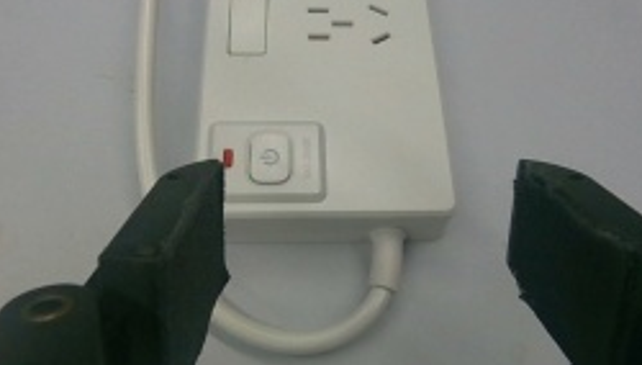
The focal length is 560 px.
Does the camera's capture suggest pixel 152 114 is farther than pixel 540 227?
Yes

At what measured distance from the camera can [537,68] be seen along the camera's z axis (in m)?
0.235

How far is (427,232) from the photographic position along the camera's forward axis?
191 millimetres

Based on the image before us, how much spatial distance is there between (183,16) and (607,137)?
18.2cm

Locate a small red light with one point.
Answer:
[229,160]

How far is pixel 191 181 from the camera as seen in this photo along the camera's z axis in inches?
3.62

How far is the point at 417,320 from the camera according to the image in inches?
7.40

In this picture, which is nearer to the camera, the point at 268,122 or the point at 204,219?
the point at 204,219

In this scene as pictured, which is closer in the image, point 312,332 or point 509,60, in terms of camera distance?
point 312,332

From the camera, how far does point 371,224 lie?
7.22 inches

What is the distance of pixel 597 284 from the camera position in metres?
0.078

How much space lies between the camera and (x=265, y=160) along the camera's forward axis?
18.1 centimetres

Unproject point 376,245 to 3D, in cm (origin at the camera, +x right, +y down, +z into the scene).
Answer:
(1.8, 2.1, 18.7)

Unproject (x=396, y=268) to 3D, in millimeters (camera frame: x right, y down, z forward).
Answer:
(25, 28, 184)

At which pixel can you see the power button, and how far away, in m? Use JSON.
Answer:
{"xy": [268, 158], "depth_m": 0.182}

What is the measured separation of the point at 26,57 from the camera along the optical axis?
22.7cm

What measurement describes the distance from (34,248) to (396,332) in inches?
5.02

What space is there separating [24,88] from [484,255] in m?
0.188

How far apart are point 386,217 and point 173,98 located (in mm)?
100
